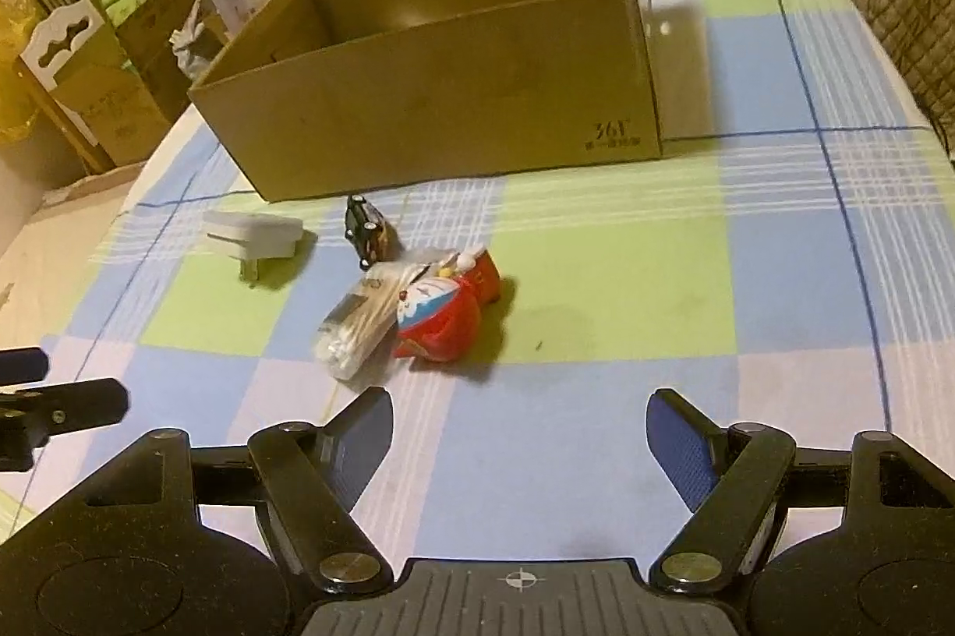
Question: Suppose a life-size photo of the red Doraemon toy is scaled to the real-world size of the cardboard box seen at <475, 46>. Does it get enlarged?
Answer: Yes

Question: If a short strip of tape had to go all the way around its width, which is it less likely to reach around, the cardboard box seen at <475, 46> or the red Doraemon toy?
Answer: The cardboard box

